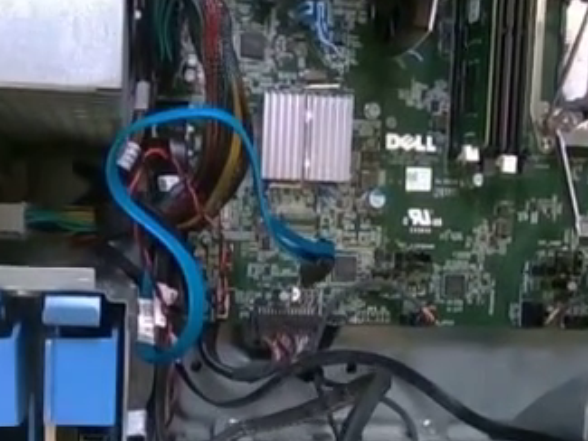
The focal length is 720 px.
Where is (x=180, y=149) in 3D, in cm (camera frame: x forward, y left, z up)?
(30.5, 4.9, 3.0)

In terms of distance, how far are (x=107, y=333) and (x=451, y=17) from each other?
25.3 cm

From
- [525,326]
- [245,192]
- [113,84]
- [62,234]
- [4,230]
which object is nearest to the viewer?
[113,84]

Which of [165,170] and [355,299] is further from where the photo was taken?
[355,299]

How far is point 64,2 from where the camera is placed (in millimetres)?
195

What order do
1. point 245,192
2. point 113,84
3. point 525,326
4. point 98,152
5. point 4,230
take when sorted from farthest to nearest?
1. point 525,326
2. point 245,192
3. point 98,152
4. point 4,230
5. point 113,84

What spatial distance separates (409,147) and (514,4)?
8.5 centimetres

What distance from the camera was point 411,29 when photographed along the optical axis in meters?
0.31

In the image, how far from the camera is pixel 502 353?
0.40m

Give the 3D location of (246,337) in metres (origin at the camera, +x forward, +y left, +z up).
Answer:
(0.354, 0.024, -0.058)

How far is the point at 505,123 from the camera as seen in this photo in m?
0.37

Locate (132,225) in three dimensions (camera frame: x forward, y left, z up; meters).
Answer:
(0.291, 0.066, -0.002)

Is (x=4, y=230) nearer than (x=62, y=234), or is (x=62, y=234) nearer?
(x=4, y=230)

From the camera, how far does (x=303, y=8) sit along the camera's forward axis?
1.163ft

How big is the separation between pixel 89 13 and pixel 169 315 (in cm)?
13.5

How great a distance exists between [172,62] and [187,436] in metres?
0.18

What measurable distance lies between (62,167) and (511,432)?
240 millimetres

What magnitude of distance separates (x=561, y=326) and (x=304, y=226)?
149 millimetres

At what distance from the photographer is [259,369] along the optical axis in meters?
0.35

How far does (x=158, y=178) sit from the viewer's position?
29.6cm

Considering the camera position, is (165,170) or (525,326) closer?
(165,170)

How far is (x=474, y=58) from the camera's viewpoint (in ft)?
1.19

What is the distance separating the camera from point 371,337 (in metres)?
0.38
